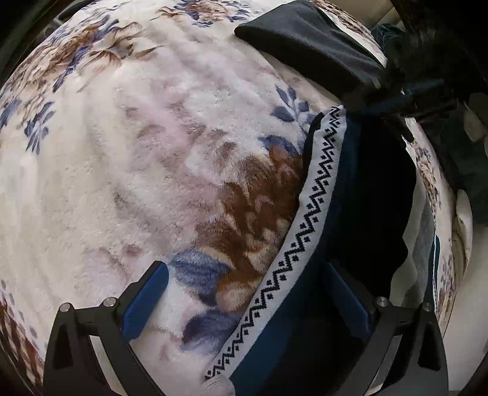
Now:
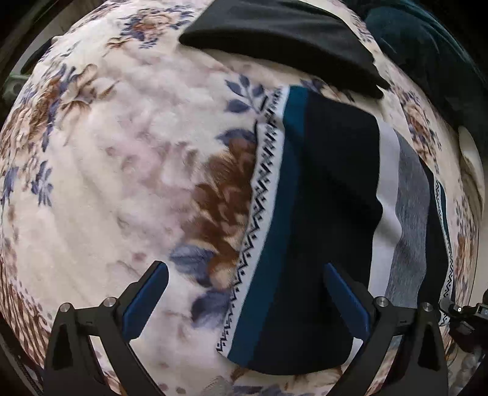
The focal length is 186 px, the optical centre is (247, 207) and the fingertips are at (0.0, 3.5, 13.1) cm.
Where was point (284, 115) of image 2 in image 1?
[344, 137]
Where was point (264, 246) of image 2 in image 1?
[302, 273]
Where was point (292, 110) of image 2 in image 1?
[350, 135]
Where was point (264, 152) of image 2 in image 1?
[320, 169]
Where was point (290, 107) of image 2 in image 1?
[349, 131]
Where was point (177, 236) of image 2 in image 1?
[189, 237]
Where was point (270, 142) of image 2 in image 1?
[327, 160]
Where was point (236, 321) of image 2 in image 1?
[247, 350]
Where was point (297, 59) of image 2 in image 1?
[342, 90]
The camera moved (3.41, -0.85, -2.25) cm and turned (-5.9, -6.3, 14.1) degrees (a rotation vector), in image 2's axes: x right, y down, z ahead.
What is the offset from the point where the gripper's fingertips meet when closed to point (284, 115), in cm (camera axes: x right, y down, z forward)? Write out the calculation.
Same point in image 1: (344, 137)
Lens distortion: too large to triangulate
Depth ≈ 12.0 cm
Right of the camera ≈ 2.7 cm
Down from the camera ≈ -6.6 cm
Offset = (right, down, depth) - fingertips = (2.7, -6.6, 12.0) - (0.0, 3.5, 13.1) = (2.7, -10.1, -1.1) cm
Between the fingers? no
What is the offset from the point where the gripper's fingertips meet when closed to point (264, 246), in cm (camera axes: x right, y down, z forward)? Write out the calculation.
Same point in image 1: (302, 273)
Lens distortion: small
Corrected for the turn = (302, 273) rotated by (5.9, 6.3, -14.1) degrees = (336, 237)
Shift in x = 336 - 264 = 72 px
Pixels from centre = 336 - 247 = 89 px
Depth = (focal length × move right - pixels from centre × move ahead) / shift = (186 × 3.41 - 89 × (-2.25)) / 72 = (634.26 - (-200.25)) / 72 = 834.51 / 72 = 11.6 cm
Right of the camera = (x - centre x) × depth / focal length = (264 - 247) × 11.6 / 186 = 1.1 cm
Down from the camera = (y - centre y) × depth / focal length = (246 - 207) × 11.6 / 186 = 2.4 cm
Offset = (right, down, depth) - fingertips = (1.1, 2.4, 11.6) - (0.0, 3.5, 13.1) = (1.1, -1.1, -1.5) cm
Between the fingers? maybe
